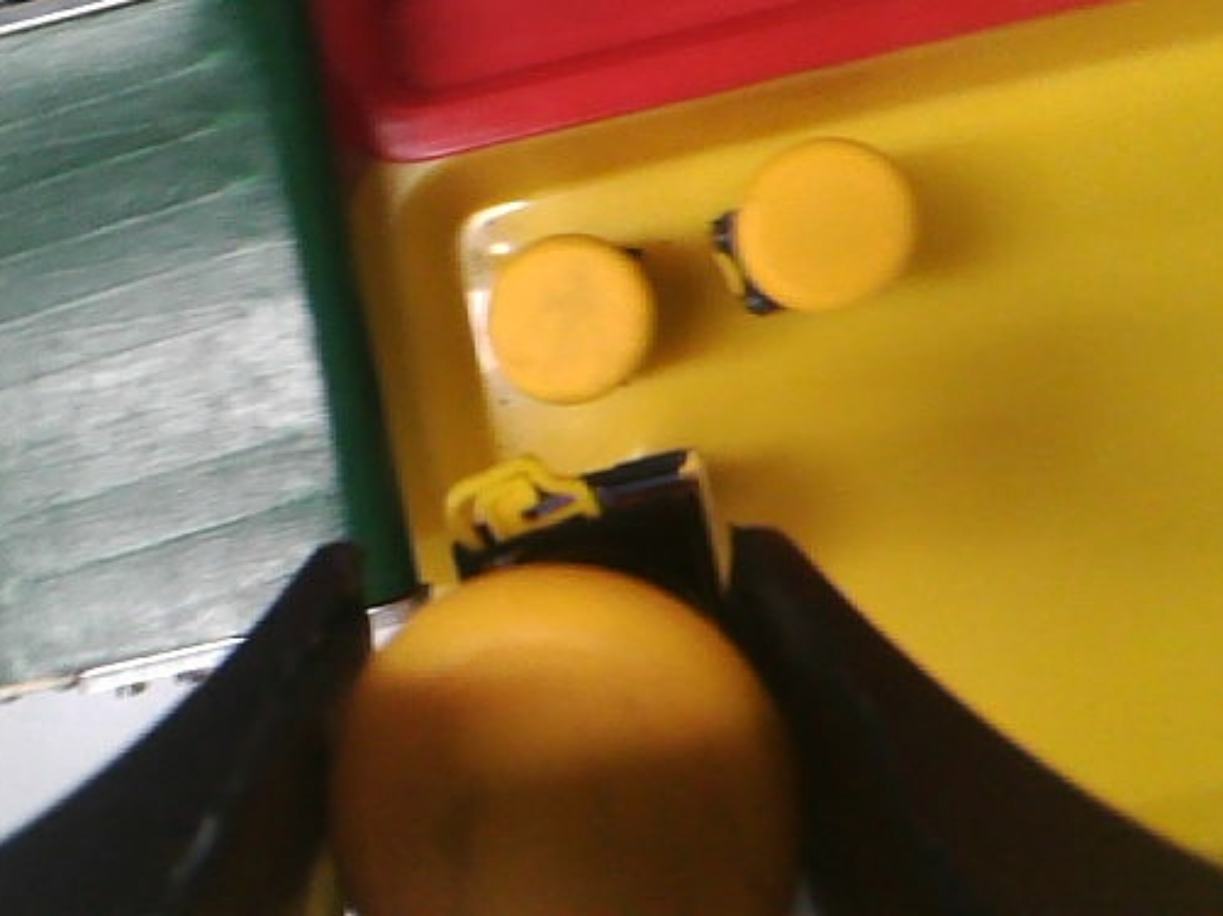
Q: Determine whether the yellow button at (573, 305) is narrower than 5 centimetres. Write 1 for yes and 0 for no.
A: 1
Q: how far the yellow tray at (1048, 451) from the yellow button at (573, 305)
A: 15.2 centimetres
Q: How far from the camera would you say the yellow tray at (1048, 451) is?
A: 32.9 centimetres
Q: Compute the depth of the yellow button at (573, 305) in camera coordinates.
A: 26.4 centimetres
